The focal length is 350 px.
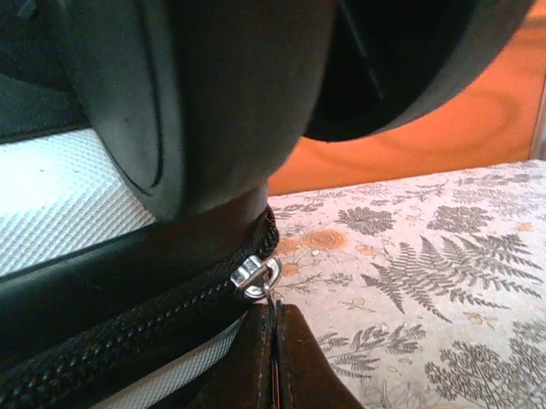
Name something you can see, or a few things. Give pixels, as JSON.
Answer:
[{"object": "silver zipper slider", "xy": [256, 277]}, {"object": "black wheel", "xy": [213, 93]}, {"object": "black zipper", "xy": [114, 354]}]

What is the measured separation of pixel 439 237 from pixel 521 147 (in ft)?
1.05

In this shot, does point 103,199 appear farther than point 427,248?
No

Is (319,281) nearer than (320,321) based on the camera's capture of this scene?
No

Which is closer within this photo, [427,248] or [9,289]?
[9,289]

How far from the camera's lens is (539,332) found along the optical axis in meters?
0.21

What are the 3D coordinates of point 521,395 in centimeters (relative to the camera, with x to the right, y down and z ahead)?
(12.4, 9.6, 17.8)

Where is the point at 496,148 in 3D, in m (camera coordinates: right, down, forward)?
(0.330, -0.083, 0.518)

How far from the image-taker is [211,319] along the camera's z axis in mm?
88

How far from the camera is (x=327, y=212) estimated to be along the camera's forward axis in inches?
15.21

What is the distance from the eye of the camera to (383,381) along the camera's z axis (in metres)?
0.19

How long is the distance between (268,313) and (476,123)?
1.715 ft

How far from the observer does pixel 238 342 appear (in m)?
0.07

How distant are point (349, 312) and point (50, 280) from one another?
0.21 metres

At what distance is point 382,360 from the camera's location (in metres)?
0.20

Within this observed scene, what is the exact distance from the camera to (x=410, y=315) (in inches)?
9.20

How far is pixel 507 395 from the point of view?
0.584 ft
